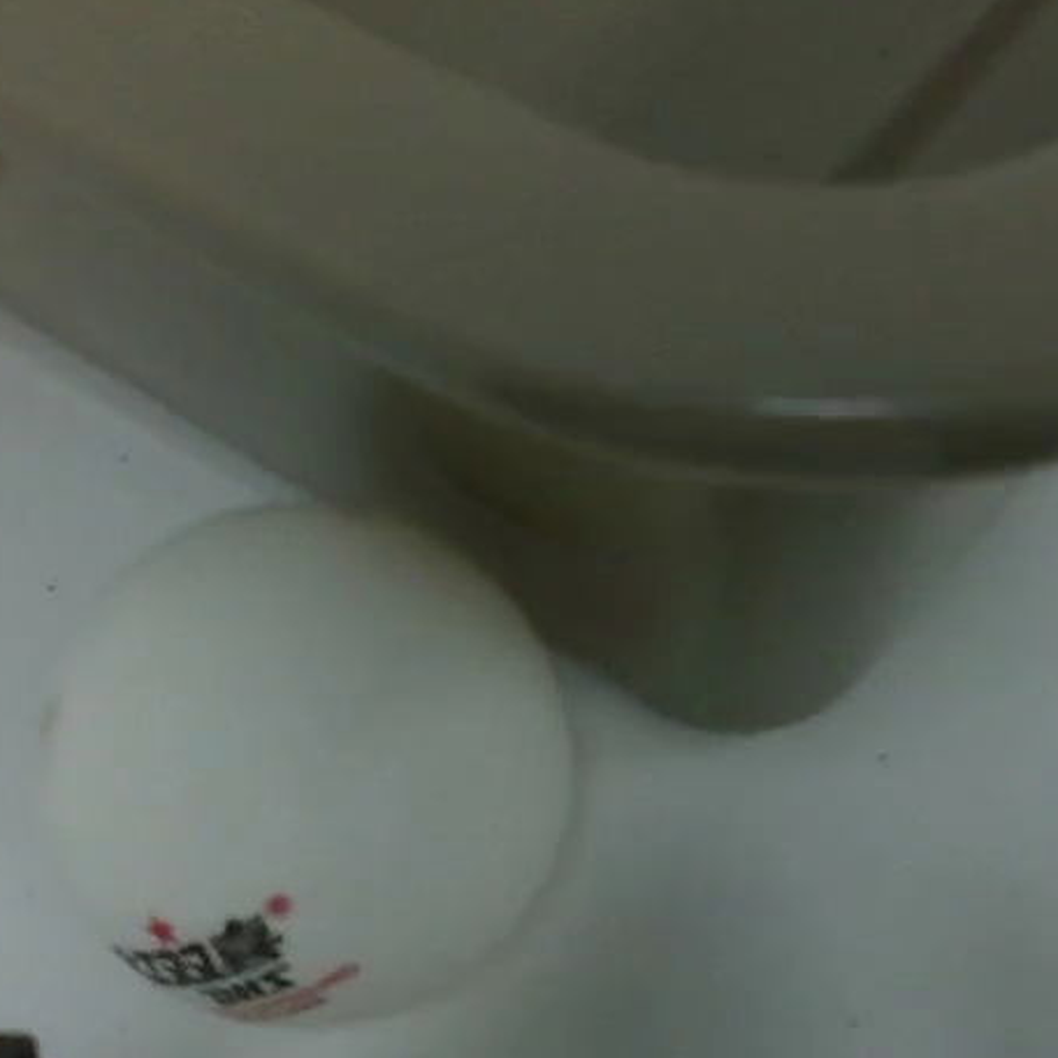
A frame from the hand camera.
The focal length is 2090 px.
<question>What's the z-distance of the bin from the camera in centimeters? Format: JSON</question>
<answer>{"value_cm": 9.7}</answer>
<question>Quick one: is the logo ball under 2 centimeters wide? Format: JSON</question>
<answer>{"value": false}</answer>
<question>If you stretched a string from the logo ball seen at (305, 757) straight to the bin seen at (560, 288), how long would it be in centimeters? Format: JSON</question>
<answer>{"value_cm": 5.9}</answer>
